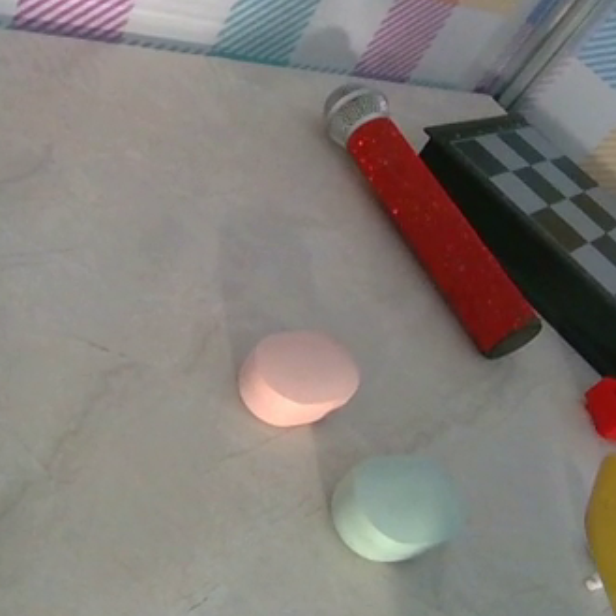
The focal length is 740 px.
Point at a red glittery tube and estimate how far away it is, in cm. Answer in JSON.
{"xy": [487, 302], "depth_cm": 45.3}
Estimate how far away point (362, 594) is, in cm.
30.0
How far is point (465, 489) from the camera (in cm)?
36.9
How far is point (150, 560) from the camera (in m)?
0.27
